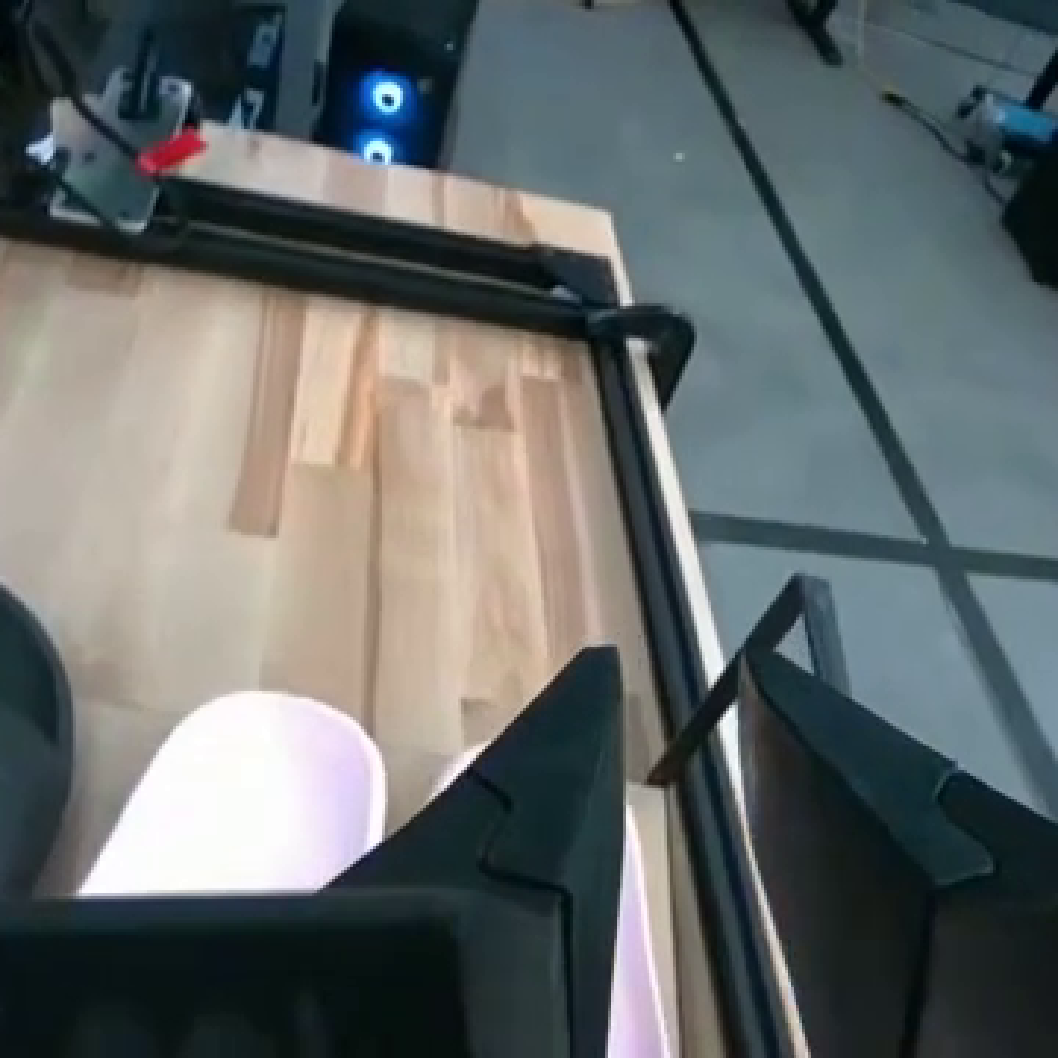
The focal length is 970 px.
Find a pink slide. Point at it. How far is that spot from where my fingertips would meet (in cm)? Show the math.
Where the fingertips would meet: at (705, 684), depth ≈ 10.9 cm
Pink slide: at (239, 809), depth ≈ 29.6 cm
Ahead = object depth − fingertip depth = 29.6 − 10.9 = 18.7 cm
Right of the fingertips ≈ -12.6 cm
Down from the fingertips ≈ 7.1 cm
Total distance = √(ahead² + right² + down²) = √(18.7² + (-12.6)² + 7.1²) = 23.6 cm
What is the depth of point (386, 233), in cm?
63.4
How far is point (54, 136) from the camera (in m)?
0.55
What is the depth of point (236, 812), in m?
0.30
